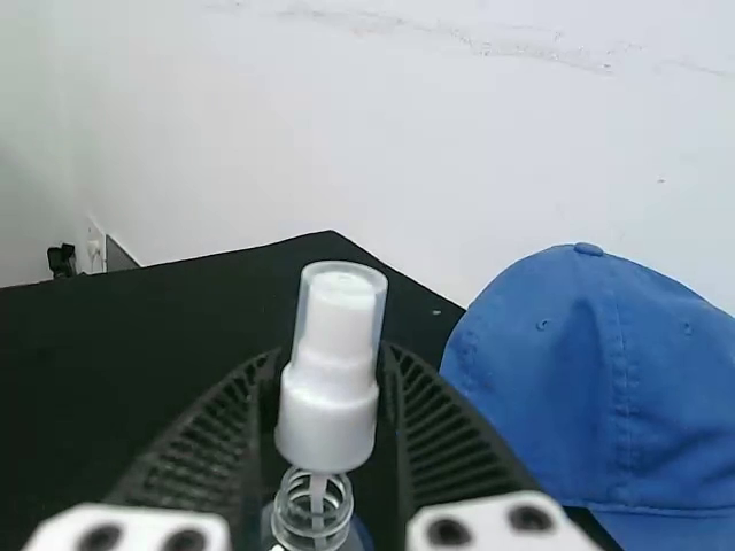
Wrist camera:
What's the range from the camera to pixel (x=314, y=257) in cm?

51.2 cm.

Estimate the camera's range to pixel (x=596, y=426). (Unit: cm)

25.5 cm.

How far from the camera would you say pixel (x=355, y=29) is in cm?

54.9 cm.

What's the z-distance of pixel (x=233, y=365) from the camera in cm?

35.2 cm.

Report the depth value at pixel (x=446, y=226). (Unit: cm)

50.9 cm.

